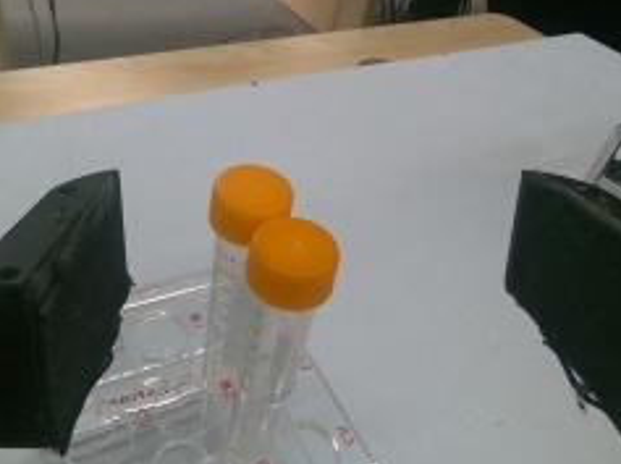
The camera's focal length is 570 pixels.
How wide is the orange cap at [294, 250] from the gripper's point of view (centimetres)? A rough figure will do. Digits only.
2
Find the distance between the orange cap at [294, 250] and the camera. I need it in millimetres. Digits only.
128
